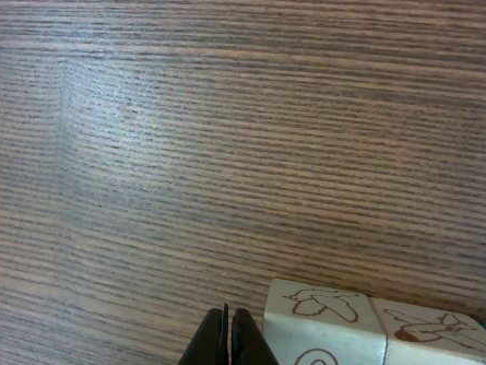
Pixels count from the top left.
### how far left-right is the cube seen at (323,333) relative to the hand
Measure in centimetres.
2.3 right

